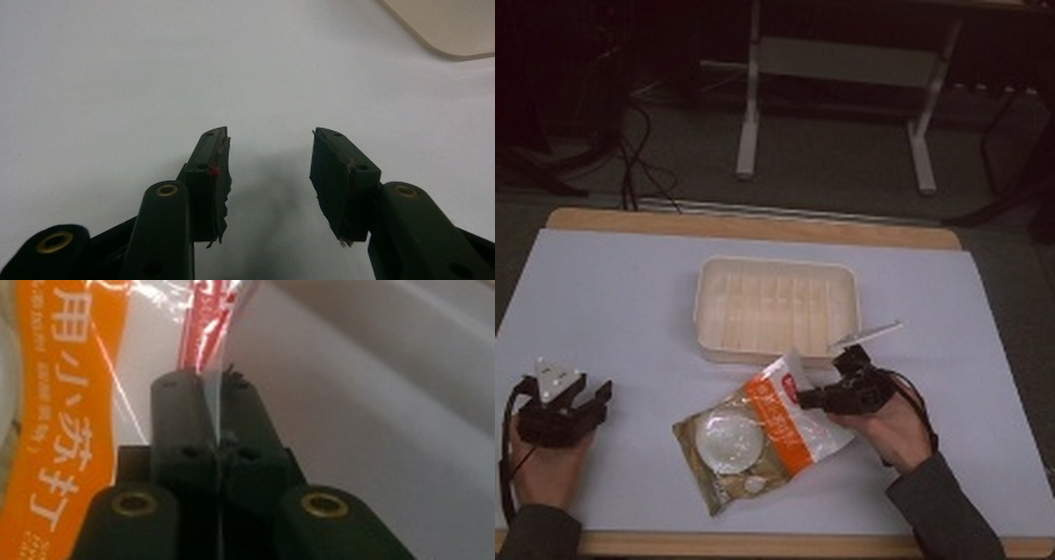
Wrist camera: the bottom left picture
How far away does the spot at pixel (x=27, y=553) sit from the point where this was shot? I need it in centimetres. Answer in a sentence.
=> From the lens, the spot at pixel (x=27, y=553) is about 14.1 cm away.
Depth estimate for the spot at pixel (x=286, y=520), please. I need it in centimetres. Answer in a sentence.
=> The spot at pixel (x=286, y=520) appears at a camera distance of 7.3 cm.
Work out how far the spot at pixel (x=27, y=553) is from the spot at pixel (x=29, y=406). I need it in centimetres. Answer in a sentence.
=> The spot at pixel (x=29, y=406) lies at a distance from the spot at pixel (x=27, y=553) of about 4.0 cm.
